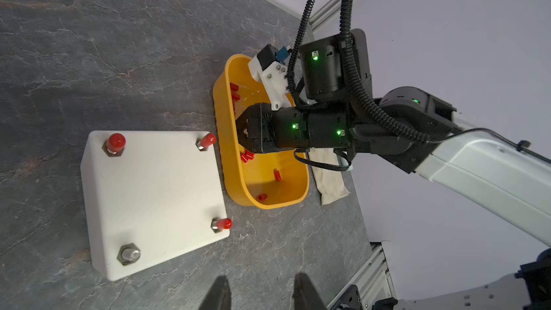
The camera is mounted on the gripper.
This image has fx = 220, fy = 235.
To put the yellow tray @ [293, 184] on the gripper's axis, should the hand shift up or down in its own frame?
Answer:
Down
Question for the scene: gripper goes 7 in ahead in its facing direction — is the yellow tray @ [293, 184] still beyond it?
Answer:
Yep
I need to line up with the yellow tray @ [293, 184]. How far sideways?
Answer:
2.7 in to the right
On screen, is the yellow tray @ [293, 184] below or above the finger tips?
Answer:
Above
